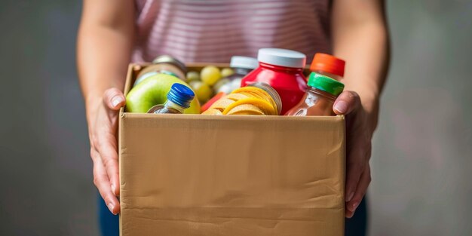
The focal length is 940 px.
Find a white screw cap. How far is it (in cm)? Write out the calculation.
Position in the image: (282, 57)
Opposite edges: (258, 54), (305, 60)
Span in the image = √((305 − 258)² + (60 − 54)²) = 47 px
Real span ≈ 5.7 cm
Distance from the camera = focal length × real span / span in the image = 940 × 5.7 / 47 = 114.0 cm
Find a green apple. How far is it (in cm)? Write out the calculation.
Position in the image: (155, 94)
Opposite edges: (126, 96), (196, 97)
Span in the image = √((196 − 126)² + (97 − 96)²) = 70 px
Real span ≈ 8.0 cm
Distance from the camera = focal length × real span / span in the image = 940 × 8.0 / 70 = 107.4 cm
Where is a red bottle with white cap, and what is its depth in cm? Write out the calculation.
Position in the image: (280, 75)
Opposite edges: (258, 50), (302, 96)
Span in the image = √((302 − 258)² + (96 − 50)²) = 64 px
Real span ≈ 7.5 cm
Distance from the camera = focal length × real span / span in the image = 940 × 7.5 / 64 = 110.2 cm
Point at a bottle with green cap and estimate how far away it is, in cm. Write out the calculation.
Position in the image: (318, 96)
Opposite edges: (295, 115), (335, 80)
Span in the image = √((335 − 295)² + (115 − 80)²) = 53 px
Real span ≈ 6.1 cm
Distance from the camera = focal length × real span / span in the image = 940 × 6.1 / 53 = 108.2 cm
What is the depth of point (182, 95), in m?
1.021
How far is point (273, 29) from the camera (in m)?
1.407
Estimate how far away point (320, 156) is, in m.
1.010
